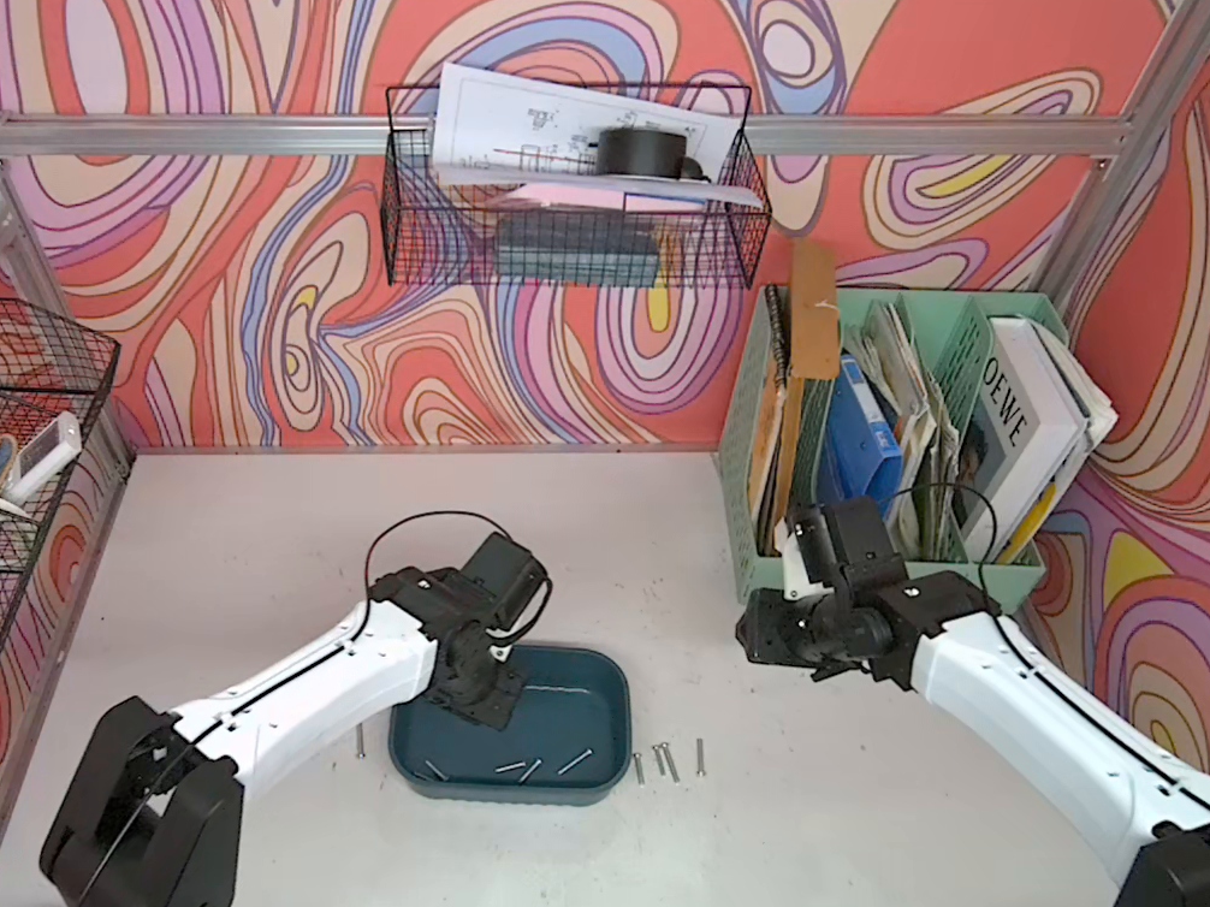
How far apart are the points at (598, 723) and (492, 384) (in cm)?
48.7
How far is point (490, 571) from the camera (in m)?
0.697
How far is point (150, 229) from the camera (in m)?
1.004
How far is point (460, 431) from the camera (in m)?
1.251
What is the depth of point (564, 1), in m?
0.840
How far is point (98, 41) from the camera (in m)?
0.857
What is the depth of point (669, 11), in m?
0.855
